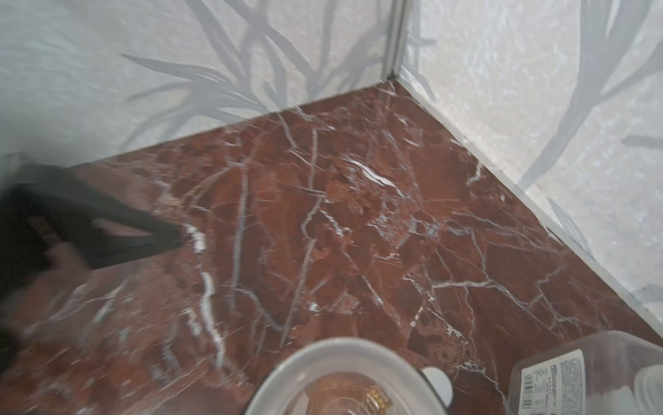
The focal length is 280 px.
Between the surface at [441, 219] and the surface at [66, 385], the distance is 482mm.
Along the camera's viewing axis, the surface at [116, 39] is 451mm out.
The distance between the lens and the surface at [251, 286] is 353mm.
